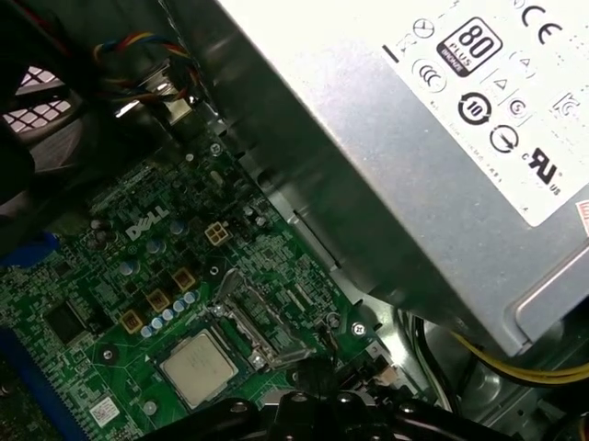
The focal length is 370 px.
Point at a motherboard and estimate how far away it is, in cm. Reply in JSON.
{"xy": [187, 300], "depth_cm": 19.7}
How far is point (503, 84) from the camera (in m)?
0.072
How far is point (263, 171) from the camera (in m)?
0.221
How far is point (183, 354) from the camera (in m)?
0.195
